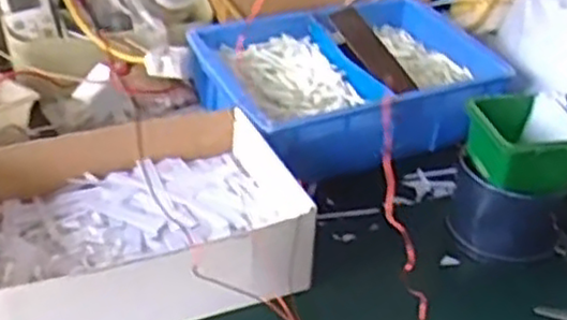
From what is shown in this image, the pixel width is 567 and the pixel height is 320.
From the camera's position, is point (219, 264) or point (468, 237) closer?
point (219, 264)

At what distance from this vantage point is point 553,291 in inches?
24.78

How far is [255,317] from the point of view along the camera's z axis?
56.6 centimetres

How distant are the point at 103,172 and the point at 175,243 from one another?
0.400ft

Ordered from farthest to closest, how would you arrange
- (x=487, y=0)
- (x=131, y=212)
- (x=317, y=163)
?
(x=487, y=0), (x=317, y=163), (x=131, y=212)

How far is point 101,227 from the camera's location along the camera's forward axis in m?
0.60

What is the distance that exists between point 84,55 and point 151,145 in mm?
199

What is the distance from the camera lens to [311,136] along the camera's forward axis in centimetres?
69.4

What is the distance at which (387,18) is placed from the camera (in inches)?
36.48

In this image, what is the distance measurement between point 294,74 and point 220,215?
23.8cm

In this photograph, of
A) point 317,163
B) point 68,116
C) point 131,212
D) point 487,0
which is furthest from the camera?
point 487,0

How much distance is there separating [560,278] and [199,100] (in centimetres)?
41.9

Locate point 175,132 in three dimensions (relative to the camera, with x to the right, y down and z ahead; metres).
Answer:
(-0.098, -0.025, 0.687)

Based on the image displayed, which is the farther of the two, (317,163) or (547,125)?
(317,163)

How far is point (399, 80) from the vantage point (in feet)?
2.48

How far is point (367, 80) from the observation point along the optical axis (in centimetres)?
77.9

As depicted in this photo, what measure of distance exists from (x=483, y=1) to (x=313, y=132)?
0.40 meters

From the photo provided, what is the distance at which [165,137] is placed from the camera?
0.69 m

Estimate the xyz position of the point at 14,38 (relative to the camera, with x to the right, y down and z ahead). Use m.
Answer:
(-0.296, -0.134, 0.842)

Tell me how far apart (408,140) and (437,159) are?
3.7 cm

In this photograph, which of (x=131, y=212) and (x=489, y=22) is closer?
(x=131, y=212)

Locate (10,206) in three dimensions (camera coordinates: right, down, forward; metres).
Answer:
(-0.230, 0.039, 0.645)

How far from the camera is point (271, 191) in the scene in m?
0.65
